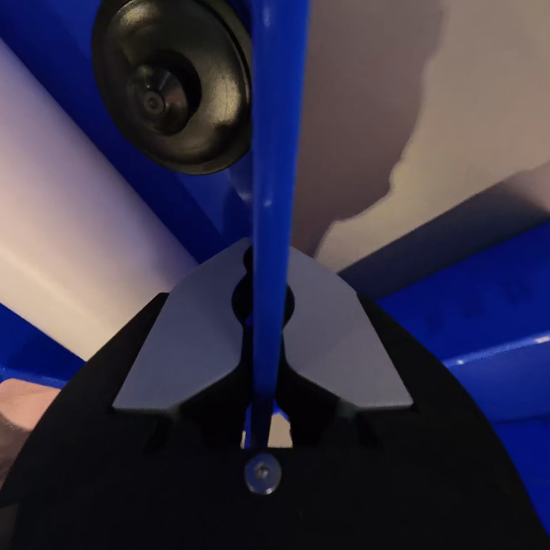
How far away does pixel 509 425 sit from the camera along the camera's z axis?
0.309 m

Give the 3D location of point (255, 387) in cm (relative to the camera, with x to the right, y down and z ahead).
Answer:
(-0.5, 2.6, 7.4)

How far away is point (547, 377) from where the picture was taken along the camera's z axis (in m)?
0.268

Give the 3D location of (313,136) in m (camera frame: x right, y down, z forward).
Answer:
(0.027, -0.099, 0.214)

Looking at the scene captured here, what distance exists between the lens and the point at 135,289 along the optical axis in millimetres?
125

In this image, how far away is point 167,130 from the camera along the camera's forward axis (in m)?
0.106

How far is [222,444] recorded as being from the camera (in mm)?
101

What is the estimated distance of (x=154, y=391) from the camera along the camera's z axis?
68 mm

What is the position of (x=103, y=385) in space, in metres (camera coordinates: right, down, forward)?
(-0.039, 0.025, 0.069)

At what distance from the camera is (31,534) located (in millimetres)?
46

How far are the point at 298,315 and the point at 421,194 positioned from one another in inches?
6.84

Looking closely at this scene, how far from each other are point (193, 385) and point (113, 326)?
7.5 centimetres

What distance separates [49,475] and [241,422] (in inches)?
2.79

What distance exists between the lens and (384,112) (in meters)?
0.194

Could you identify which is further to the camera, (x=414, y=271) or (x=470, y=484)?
(x=414, y=271)

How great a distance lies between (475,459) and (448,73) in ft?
0.658

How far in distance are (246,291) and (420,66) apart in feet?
0.577

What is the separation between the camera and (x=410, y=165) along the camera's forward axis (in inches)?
8.15

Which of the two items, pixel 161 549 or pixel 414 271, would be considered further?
pixel 414 271

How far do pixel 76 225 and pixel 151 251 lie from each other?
1.12 inches
